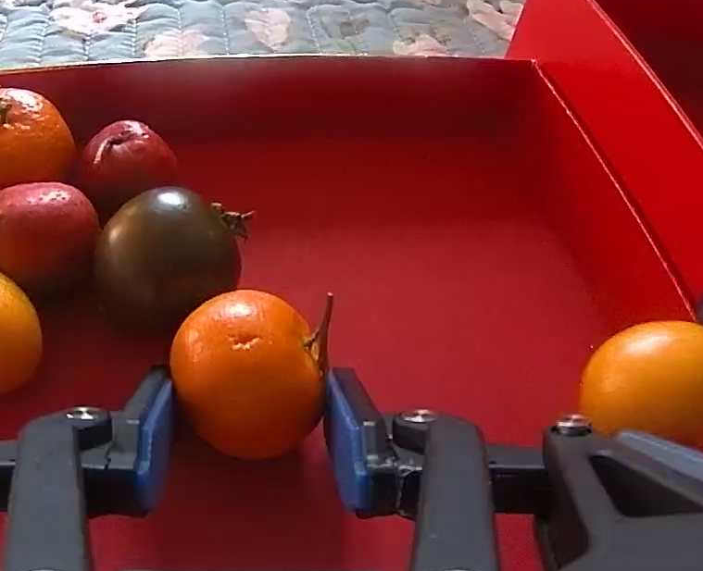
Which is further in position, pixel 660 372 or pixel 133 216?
pixel 133 216

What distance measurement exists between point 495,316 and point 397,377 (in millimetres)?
39

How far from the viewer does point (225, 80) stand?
217mm

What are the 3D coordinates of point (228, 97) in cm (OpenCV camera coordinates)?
(-4.0, -6.2, 22.1)

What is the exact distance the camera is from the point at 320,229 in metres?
0.215

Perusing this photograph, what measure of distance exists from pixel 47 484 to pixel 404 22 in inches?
10.91

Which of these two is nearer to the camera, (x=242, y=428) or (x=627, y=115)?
(x=242, y=428)

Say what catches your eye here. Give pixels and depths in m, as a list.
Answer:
- larger red tray (437, 85): 0.239 m
- stemmed mandarin (246, 371): 0.137 m

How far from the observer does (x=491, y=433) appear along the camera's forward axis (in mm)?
183

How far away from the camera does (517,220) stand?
0.233 m

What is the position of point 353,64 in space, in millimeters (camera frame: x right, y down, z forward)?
(2, -74, 226)

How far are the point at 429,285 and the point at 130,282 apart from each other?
90 mm

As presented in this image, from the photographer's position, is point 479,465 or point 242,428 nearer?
point 479,465

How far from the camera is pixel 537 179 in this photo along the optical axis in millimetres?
245

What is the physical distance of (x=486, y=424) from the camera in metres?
0.184

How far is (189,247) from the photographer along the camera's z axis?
16.8cm

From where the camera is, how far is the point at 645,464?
89 millimetres
